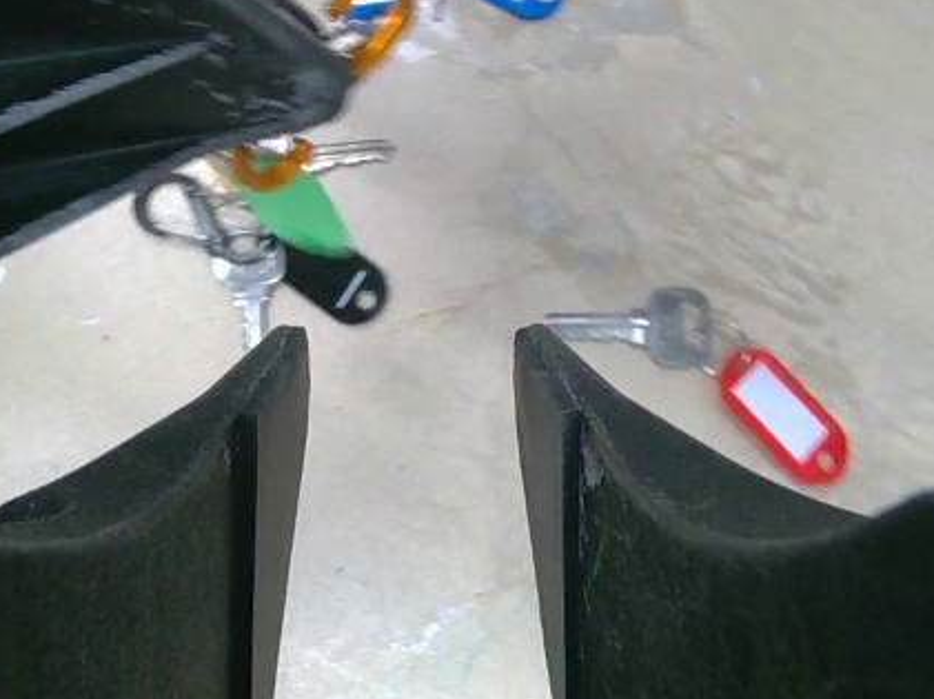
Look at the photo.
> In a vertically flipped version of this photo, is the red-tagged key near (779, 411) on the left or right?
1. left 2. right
2
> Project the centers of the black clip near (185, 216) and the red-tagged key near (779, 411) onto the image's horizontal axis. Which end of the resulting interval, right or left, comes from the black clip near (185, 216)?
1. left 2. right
1
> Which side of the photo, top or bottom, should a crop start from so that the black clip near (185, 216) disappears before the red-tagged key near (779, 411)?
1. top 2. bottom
1
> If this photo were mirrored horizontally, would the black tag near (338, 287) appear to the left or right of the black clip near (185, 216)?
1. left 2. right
1
